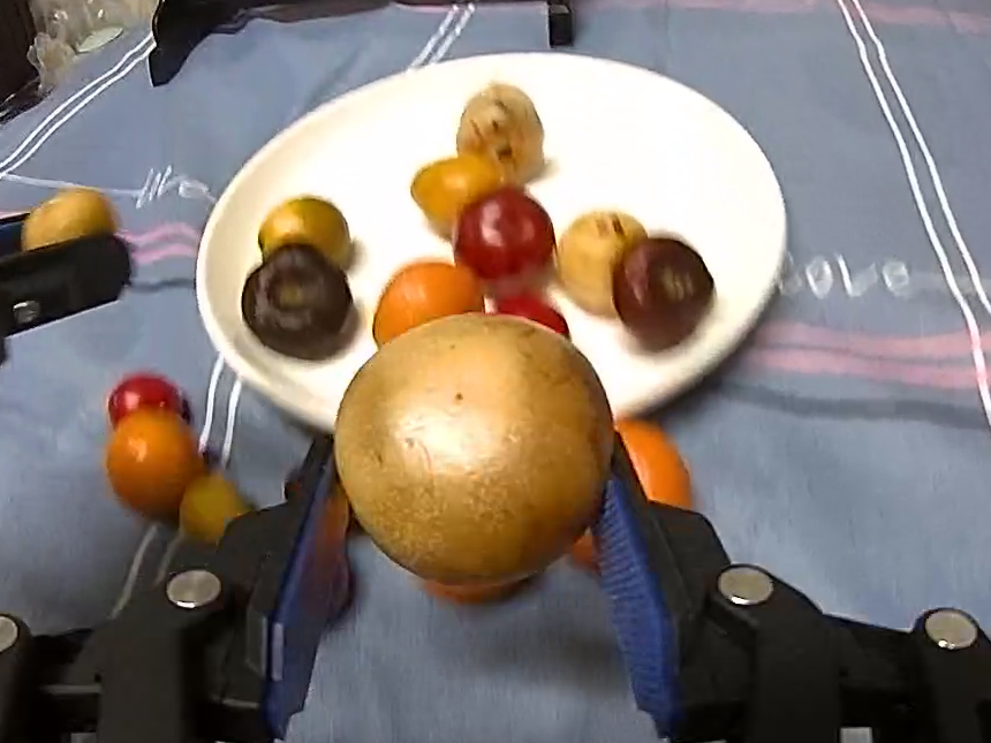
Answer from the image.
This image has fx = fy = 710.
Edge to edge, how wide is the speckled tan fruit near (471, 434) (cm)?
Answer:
approximately 4.2 cm
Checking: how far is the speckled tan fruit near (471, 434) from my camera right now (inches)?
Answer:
approximately 3.8 in
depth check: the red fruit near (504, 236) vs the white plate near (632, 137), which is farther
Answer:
the white plate
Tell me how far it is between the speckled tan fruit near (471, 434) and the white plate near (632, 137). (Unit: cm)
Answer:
approximately 28.6 cm
